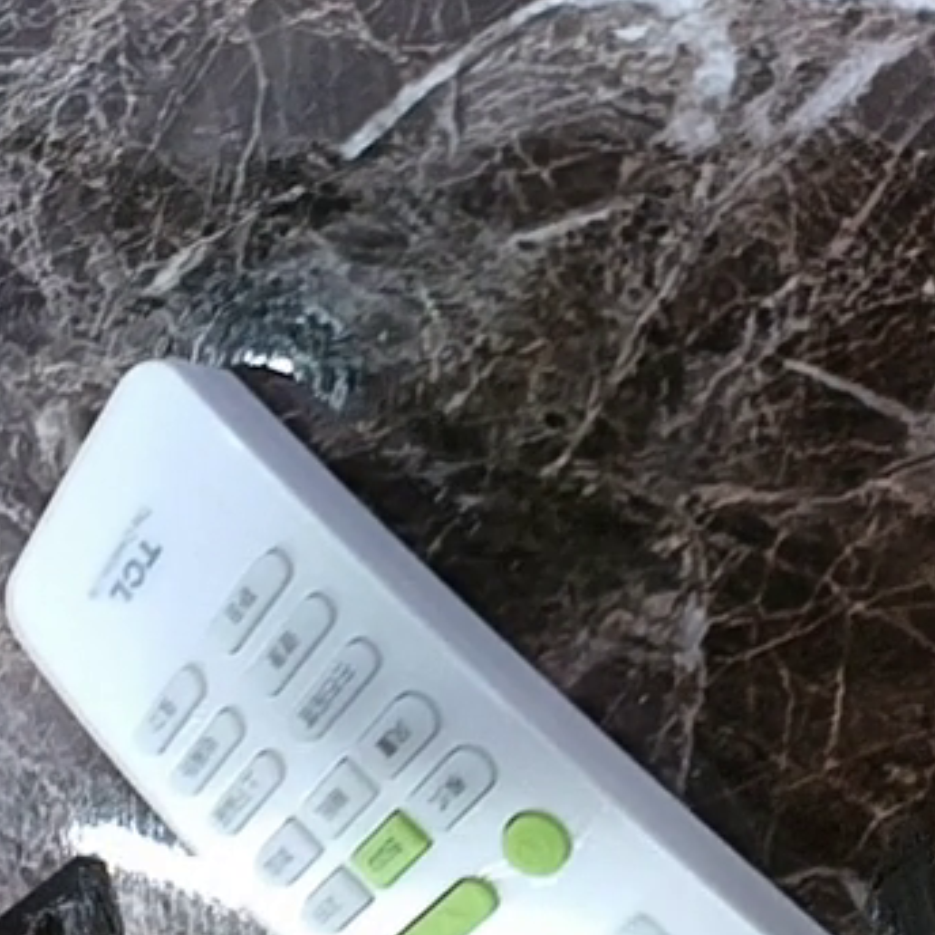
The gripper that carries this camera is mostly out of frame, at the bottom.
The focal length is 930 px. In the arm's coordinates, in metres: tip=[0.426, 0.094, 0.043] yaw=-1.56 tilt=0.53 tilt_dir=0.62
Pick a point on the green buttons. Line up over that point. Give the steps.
Green buttons: at (433, 933)
Where the gripper would land: (527, 866)
Error right in the picture ≈ -0.012 m
Error up in the picture ≈ -0.012 m
Picture right, in the arm's axes = (cos(yaw), sin(yaw)) = (cos(-1.56), sin(-1.56)) = (0.011, -1.000)
Picture up, in the arm's axes = (-sin(yaw), cos(yaw)) = (1.000, 0.011)
Move = error right · picture right + error up · picture up = -0.012 · (0.011, -1.000) + (-0.012) · (1.000, 0.011) = (-0.012, 0.012) m
Goal = tip + move = (0.426, 0.094) + (-0.012, 0.012) = (0.414, 0.106) m
Length of the move = √((-0.012)² + 0.012²) = 0.017 m
Lined up already (within 0.02 m)? 0.017 < 0.02, so yes
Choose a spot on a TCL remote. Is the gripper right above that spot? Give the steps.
TCL remote: at (379, 797)
Where the gripper would land: (527, 866)
Error right in the picture ≈ -0.020 m
Error up in the picture ≈ 0.007 m
Picture right, in the arm's axes = (cos(yaw), sin(yaw)) = (cos(-1.56), sin(-1.56)) = (0.011, -1.000)
Picture up, in the arm's axes = (-sin(yaw), cos(yaw)) = (1.000, 0.011)
Move = error right · picture right + error up · picture up = -0.020 · (0.011, -1.000) + 0.007 · (1.000, 0.011) = (0.007, 0.020) m
Goal = tip + move = (0.426, 0.094) + (0.007, 0.020) = (0.433, 0.114) m
Length of the move = √(0.007² + 0.020²) = 0.021 m
Lined up (within 0.02 m)? 0.021 ≥ 0.02, so no
